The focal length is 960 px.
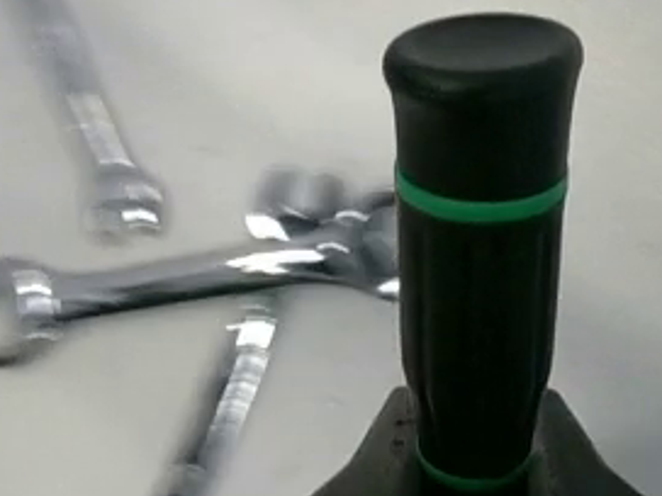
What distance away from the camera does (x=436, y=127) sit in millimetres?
83

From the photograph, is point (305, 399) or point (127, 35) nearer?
point (305, 399)

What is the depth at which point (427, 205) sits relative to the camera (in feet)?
0.290

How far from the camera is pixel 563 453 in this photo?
0.362ft

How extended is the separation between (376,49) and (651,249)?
0.343 ft

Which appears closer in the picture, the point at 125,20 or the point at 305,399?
the point at 305,399

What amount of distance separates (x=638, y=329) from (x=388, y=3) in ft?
0.413

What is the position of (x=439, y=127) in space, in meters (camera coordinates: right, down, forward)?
(0.010, -0.010, 0.083)

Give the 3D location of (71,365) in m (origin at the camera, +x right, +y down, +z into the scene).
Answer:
(-0.083, 0.039, 0.329)

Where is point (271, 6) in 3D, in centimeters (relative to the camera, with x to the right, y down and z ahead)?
(-1.8, -7.7, 31.2)

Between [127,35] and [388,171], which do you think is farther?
[127,35]

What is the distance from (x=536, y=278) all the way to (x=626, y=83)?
0.198 metres

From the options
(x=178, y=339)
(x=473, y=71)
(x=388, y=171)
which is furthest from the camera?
(x=178, y=339)

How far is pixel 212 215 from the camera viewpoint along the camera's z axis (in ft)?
1.030

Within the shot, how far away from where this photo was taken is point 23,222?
33.8cm

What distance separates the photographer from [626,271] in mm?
268

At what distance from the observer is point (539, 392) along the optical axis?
101 millimetres

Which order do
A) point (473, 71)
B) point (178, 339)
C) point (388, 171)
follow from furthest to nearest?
point (178, 339) → point (388, 171) → point (473, 71)

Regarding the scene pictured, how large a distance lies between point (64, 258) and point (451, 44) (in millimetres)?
266

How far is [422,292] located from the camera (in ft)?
0.308

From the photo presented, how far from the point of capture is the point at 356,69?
30.1 cm

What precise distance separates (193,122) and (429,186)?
0.789 ft
